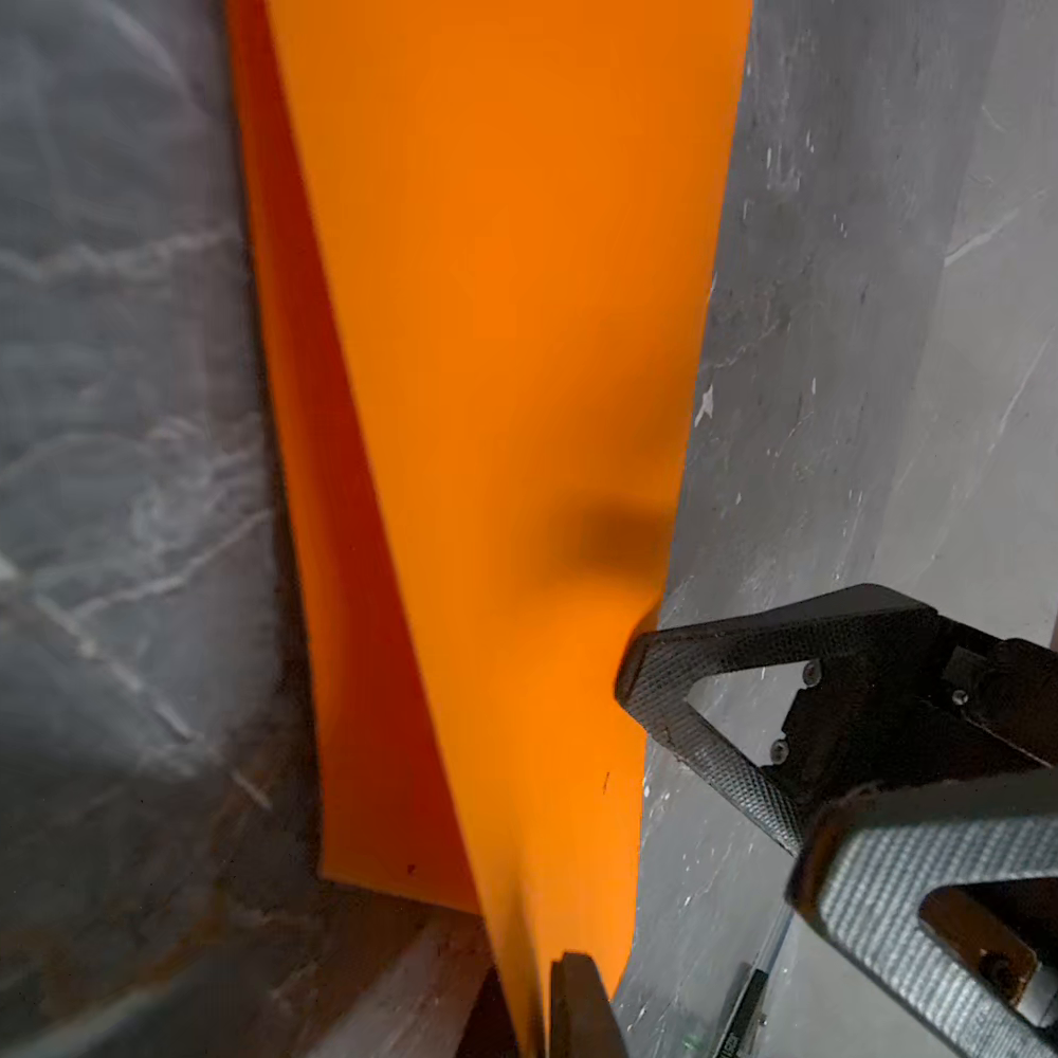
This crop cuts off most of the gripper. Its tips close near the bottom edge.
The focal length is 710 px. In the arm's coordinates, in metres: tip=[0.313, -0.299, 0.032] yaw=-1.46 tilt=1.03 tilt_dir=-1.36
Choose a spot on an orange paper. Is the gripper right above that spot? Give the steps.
Orange paper: pixel (504, 151)
Spot straight below the gripper: (533, 1012)
Error right in the image ~ 0.013 m (measured parallel to the ground, though from here the point appears left of the landing spot)
Error up in the image ~ 0.095 m
Image right, in the arm's axes = (cos(yaw), sin(yaw)) = (cos(-1.46), sin(-1.46)) = (0.111, -0.994)
Image up, in the arm's axes = (-sin(yaw), cos(yaw)) = (0.994, 0.111)
Move = error right * image right + error up * image up = 0.013 * (0.111, -0.994) + 0.095 * (0.994, 0.111) = (0.096, -0.002) m
Goal = tip + move = (0.313, -0.299) + (0.096, -0.002) = (0.409, -0.301) m
Length of the move = sqrt(0.096**2 + (-0.002)**2) = 0.096 m
Lined up (within 0.02 m)? 0.096 >= 0.02, so no
